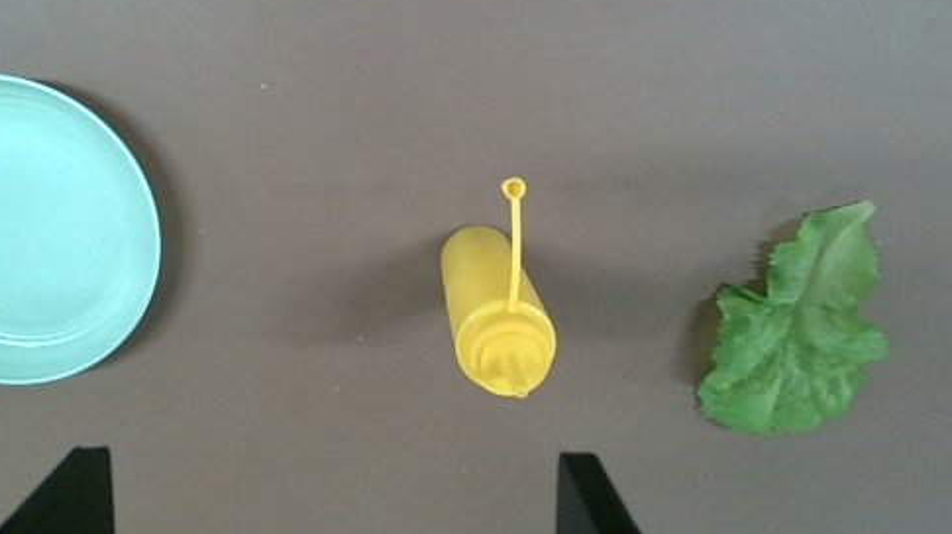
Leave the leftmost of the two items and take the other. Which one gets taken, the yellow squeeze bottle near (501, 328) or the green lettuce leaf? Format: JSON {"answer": "the green lettuce leaf"}
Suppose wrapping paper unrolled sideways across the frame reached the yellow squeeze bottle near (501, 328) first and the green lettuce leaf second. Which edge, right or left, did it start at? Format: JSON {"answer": "left"}
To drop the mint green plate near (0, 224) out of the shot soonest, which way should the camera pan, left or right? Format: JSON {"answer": "right"}
